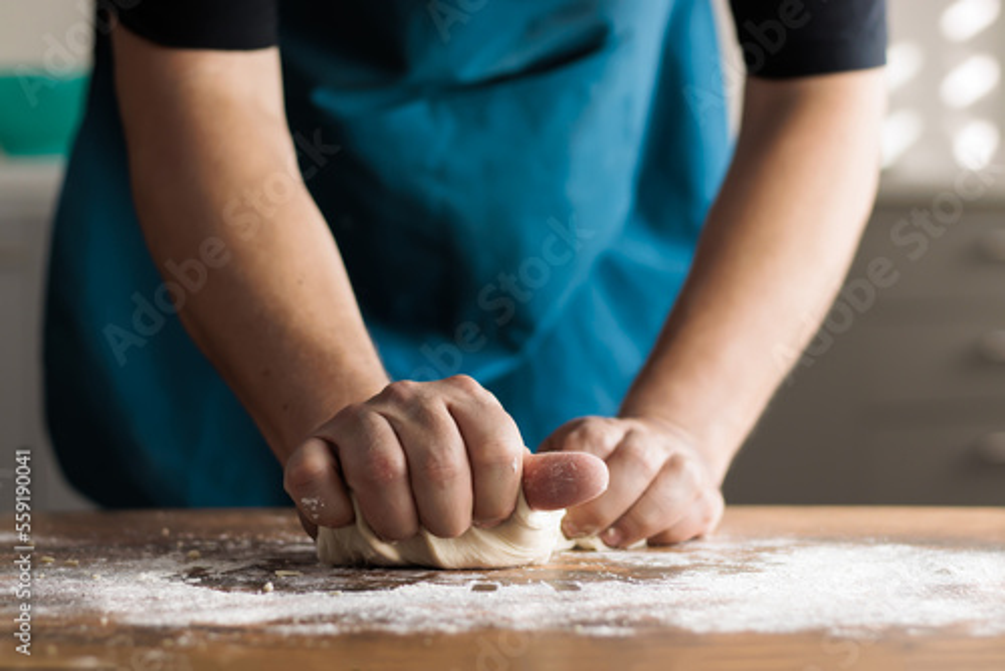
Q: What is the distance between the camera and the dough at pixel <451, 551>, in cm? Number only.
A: 74.5
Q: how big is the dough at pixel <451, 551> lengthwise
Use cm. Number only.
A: 11.5
